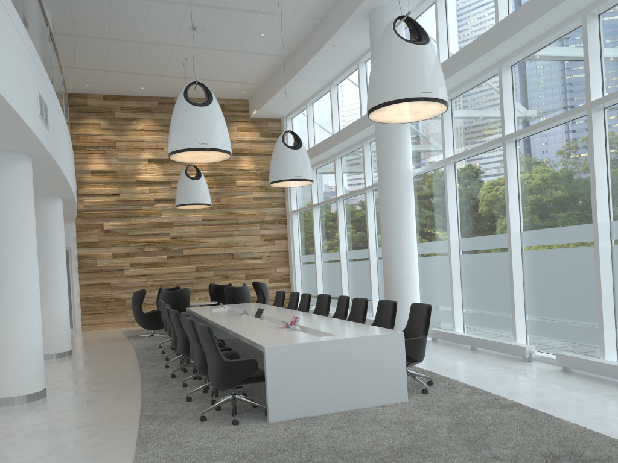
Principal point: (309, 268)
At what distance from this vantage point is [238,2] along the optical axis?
34.3 ft

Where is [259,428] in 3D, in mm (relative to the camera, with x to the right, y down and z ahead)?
(-458, 1476, 4919)

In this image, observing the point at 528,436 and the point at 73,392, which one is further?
the point at 73,392

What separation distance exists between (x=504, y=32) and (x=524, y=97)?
98 cm

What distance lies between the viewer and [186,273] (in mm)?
15929

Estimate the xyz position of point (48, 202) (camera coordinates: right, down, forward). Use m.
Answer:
(-4.93, -1.24, 10.12)

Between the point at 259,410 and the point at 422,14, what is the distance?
807cm

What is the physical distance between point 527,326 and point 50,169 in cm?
727

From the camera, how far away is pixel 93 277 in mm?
15177

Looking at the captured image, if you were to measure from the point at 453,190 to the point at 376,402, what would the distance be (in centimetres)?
503

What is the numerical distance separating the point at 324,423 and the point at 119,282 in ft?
38.8

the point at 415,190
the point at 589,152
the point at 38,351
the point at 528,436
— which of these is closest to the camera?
the point at 528,436

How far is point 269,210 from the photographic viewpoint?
16.7m

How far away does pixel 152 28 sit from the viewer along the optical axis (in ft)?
37.3

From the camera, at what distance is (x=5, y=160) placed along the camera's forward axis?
6508mm

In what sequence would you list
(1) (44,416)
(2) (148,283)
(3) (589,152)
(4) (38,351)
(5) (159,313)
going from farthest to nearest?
(2) (148,283) > (5) (159,313) > (4) (38,351) > (3) (589,152) > (1) (44,416)

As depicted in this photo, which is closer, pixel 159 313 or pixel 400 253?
pixel 400 253

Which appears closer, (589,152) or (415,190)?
(589,152)

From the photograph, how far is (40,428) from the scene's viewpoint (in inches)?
212

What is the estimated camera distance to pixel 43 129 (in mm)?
6388

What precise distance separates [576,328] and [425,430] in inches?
132

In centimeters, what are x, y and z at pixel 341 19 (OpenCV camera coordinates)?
(64, -491, 1054)

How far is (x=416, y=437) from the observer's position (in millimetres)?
4423
